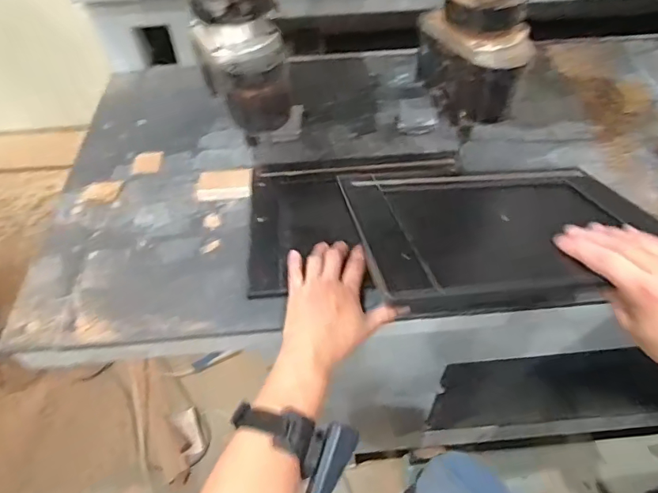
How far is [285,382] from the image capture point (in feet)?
1.42

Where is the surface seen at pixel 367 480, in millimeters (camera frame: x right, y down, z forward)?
(89, 545, 1100)

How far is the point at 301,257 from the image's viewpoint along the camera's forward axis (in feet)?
1.79

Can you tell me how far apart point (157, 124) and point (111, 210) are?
6.82 inches

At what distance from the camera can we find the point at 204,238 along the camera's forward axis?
1.991 ft

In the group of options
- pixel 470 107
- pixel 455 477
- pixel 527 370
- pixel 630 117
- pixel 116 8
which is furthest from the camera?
pixel 527 370

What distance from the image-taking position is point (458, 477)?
0.62 metres

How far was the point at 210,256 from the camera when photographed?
1.928 feet

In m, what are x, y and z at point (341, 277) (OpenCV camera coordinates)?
(0.013, 0.034, 0.516)

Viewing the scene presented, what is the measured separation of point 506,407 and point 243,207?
787 mm

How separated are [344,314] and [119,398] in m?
1.00

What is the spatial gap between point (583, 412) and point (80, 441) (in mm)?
1188

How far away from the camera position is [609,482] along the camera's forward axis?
1076 mm

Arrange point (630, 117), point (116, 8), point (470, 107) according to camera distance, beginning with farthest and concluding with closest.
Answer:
point (116, 8) > point (630, 117) > point (470, 107)

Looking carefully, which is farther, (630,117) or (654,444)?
(654,444)

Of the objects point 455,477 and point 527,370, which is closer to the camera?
point 455,477

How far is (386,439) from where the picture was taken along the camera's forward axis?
3.431ft

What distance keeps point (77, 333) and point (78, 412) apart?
0.86 meters

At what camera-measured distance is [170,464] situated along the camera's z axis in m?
1.17

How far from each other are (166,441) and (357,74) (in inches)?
38.49

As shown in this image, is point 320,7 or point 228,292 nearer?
point 228,292

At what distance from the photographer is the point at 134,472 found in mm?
1166

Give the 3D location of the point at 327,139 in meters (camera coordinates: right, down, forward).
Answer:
(-0.003, -0.155, 0.700)
